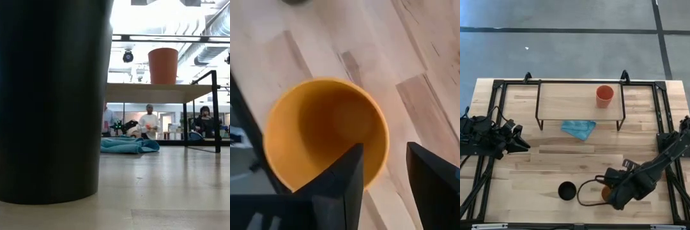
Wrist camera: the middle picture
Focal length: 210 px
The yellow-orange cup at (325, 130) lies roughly 15.5 cm from the fingertips.
